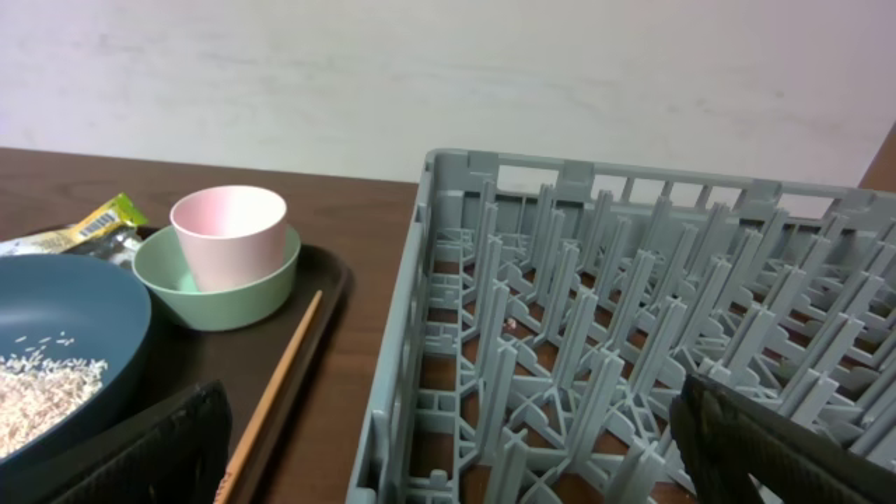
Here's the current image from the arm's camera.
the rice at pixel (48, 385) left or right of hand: left
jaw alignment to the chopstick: 4.4 in left and 5.3 in down
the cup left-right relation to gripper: left
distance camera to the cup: 13.7 in
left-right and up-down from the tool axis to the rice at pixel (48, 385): 9.5 in left and 4.6 in down
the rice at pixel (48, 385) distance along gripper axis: 5.5 in
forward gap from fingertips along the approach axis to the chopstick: 4.3 in
